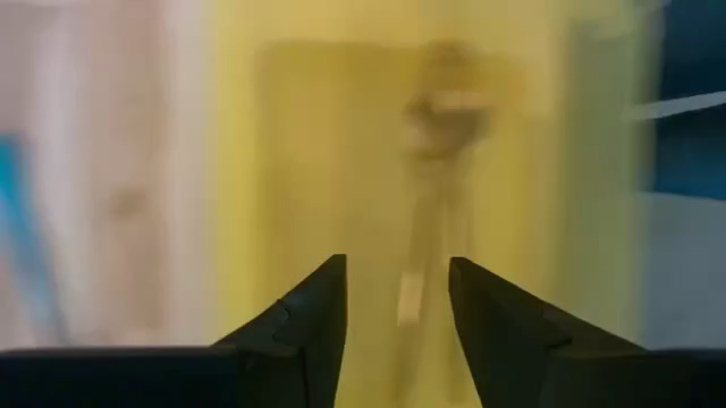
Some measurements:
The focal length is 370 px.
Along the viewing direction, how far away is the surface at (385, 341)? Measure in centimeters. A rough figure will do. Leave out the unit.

22

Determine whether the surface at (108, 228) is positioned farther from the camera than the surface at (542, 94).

no

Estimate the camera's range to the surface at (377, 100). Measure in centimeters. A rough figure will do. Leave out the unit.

21

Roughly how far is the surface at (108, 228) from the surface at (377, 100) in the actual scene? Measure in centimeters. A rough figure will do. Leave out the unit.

16

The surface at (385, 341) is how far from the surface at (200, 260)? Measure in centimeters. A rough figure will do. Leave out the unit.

12

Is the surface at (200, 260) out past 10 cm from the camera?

yes

